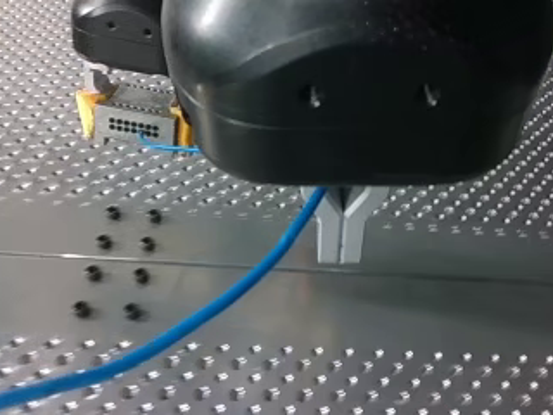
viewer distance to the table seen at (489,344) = 350 mm
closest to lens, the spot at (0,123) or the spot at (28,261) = the spot at (28,261)
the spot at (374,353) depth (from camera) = 337 mm
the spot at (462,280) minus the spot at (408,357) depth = 55 mm
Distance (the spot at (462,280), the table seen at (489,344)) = 57 mm
